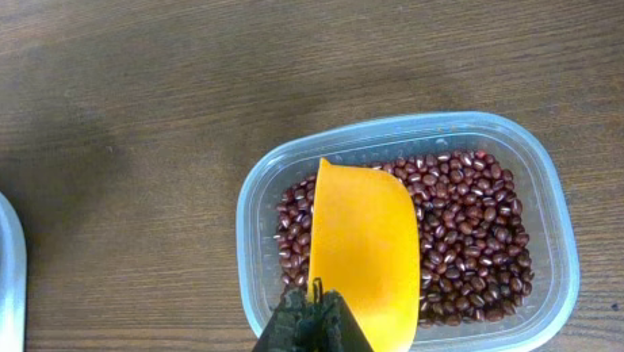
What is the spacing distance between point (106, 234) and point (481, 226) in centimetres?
26.6

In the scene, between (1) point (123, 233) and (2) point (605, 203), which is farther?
(1) point (123, 233)

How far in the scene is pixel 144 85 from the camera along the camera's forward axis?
35.3cm

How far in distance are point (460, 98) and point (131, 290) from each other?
26.9 cm

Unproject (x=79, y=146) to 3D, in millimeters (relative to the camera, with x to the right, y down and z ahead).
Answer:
(-188, -24, 356)

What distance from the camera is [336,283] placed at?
11.3 cm

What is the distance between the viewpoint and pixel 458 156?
9.53 inches

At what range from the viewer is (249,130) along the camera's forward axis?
32.5cm

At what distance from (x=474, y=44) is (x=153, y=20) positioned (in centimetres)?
25.7

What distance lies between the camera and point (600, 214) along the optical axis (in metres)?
0.26

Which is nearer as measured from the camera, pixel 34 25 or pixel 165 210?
pixel 165 210

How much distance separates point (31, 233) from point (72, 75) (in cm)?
13.4

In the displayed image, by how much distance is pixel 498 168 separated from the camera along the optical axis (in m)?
0.24

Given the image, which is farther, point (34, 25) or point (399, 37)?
point (34, 25)

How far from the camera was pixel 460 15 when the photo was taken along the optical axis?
0.30 metres

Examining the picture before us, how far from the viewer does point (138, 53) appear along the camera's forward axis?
36.1 centimetres

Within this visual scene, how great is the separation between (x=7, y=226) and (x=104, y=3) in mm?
200

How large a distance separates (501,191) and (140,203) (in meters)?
0.25

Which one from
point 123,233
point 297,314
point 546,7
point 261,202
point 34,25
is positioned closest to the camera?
point 297,314

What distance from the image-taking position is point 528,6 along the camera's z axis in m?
0.29

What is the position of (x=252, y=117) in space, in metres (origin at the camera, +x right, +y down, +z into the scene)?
(-0.044, -0.044, 0.326)

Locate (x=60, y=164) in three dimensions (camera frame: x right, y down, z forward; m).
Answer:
(-0.204, -0.009, 0.357)

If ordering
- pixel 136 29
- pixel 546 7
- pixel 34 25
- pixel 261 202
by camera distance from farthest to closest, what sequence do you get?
1. pixel 34 25
2. pixel 136 29
3. pixel 546 7
4. pixel 261 202
